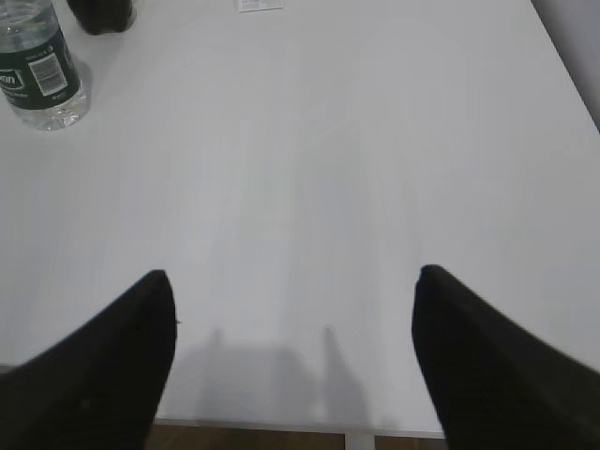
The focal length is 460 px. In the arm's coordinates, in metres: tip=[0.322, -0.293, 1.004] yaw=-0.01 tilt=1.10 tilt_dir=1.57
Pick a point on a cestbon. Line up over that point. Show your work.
Cestbon: pixel (37, 66)
Going straight down, the gripper lands at: (298, 444)
Error right in the picture: about -0.176 m
Error up in the picture: about 0.222 m
Picture right, in the arm's axes = (cos(yaw), sin(yaw)) = (cos(-0.01), sin(-0.01)) = (1.000, -0.010)
Picture up, in the arm's axes = (-sin(yaw), cos(yaw)) = (0.010, 1.000)
Move = error right * picture right + error up * picture up = -0.176 * (1.000, -0.010) + 0.222 * (0.010, 1.000) = (-0.174, 0.224) m
Goal = tip + move = (0.322, -0.293) + (-0.174, 0.224) = (0.148, -0.069) m
Length of the move = sqrt((-0.174)^2 + 0.224^2) = 0.284 m
Lined up to begin with (within 0.02 m)? 0.284 >= 0.02, so no
